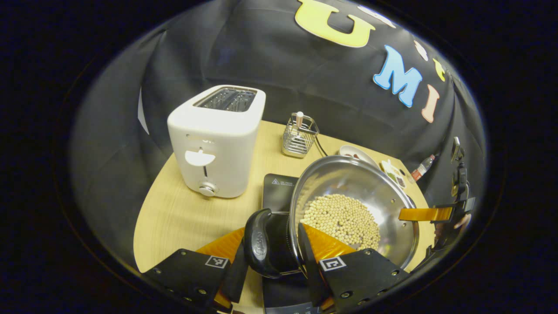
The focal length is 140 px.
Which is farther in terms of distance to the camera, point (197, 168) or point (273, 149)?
point (273, 149)

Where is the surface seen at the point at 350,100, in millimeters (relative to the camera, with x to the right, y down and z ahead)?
(305, -291, 487)

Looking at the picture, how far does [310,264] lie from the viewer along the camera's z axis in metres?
0.069

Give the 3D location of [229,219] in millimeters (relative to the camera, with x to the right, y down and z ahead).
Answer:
(-90, 123, 225)

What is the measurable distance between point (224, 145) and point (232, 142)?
0.011 metres

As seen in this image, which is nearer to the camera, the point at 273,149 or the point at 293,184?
the point at 293,184

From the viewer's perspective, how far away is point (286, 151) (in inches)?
15.92

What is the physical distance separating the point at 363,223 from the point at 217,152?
0.291 metres

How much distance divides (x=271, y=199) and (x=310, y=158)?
243 millimetres

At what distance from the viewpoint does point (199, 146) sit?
15.6 cm

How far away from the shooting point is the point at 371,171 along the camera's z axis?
0.244 meters

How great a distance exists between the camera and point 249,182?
305 millimetres

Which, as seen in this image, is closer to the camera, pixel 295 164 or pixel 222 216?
pixel 222 216

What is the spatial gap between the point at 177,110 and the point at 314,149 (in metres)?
0.433

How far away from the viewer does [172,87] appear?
1.191 ft

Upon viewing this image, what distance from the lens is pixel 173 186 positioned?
233 mm

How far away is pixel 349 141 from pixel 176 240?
78.2 centimetres

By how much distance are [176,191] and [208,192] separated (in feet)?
0.311

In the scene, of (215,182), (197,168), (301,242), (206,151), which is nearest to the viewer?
(301,242)

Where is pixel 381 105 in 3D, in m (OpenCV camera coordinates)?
(0.497, -0.303, 0.493)

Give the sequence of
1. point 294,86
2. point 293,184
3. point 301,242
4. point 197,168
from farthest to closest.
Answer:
1. point 294,86
2. point 293,184
3. point 197,168
4. point 301,242

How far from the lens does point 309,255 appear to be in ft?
0.263

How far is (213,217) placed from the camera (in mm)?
217
